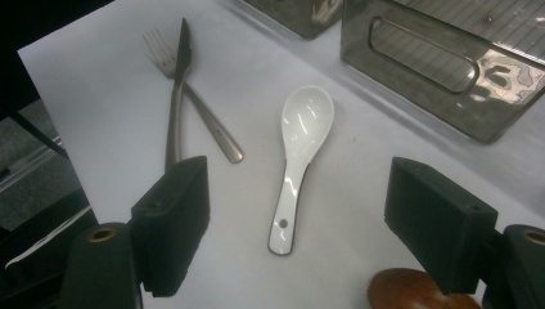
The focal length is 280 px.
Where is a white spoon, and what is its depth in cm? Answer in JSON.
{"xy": [307, 112], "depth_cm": 23.3}
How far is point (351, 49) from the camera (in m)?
0.251
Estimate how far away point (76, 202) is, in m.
0.368
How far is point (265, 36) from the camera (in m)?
0.310
